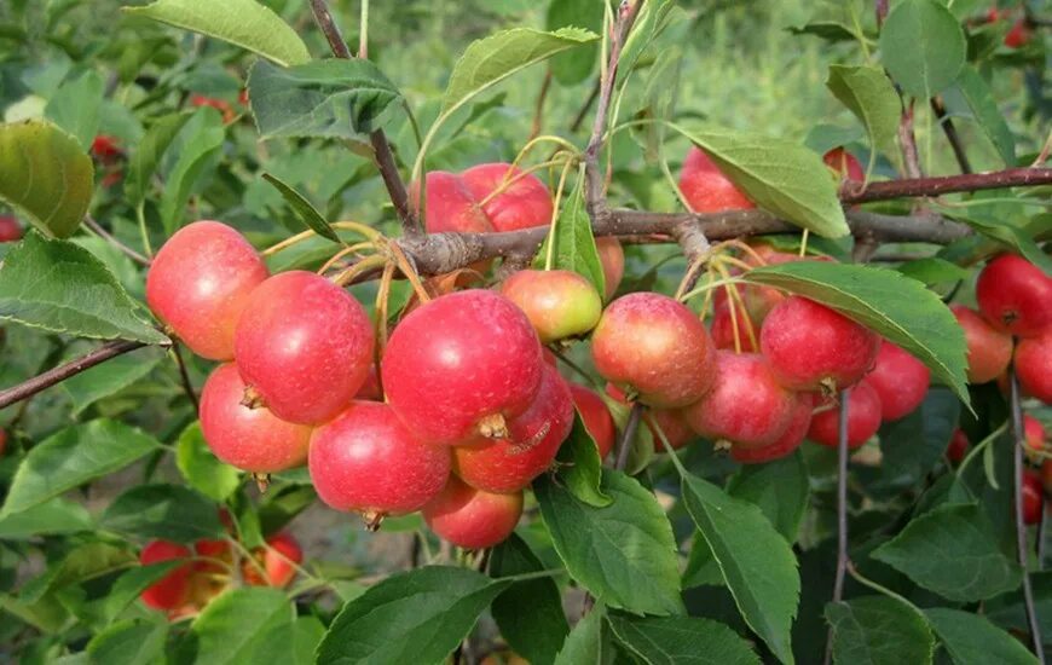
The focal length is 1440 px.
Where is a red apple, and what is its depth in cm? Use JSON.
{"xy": [204, 285], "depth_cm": 36.8}
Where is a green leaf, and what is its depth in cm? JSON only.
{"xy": [880, 310], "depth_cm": 36.8}
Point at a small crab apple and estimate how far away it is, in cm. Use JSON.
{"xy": [462, 366], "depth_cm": 34.0}
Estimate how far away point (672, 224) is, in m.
0.454
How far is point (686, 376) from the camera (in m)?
0.398
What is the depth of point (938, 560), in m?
0.462
